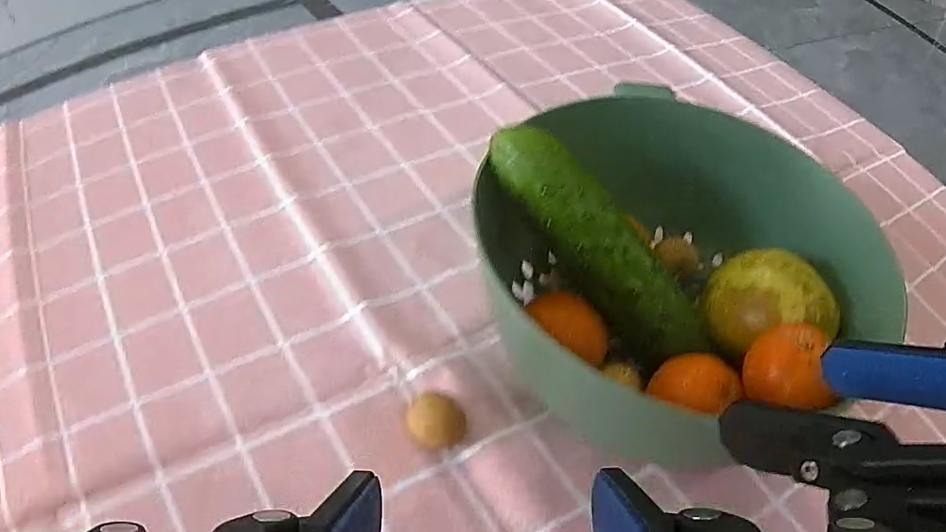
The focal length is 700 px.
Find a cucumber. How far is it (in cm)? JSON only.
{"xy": [604, 257], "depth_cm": 29.2}
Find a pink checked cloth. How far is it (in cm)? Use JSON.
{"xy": [177, 299], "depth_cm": 34.0}
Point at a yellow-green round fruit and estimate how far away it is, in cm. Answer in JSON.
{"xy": [761, 290], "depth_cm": 29.6}
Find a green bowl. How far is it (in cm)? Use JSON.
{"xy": [693, 167], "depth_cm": 36.3}
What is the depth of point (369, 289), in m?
0.354
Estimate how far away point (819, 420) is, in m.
0.160
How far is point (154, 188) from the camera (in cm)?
39.3
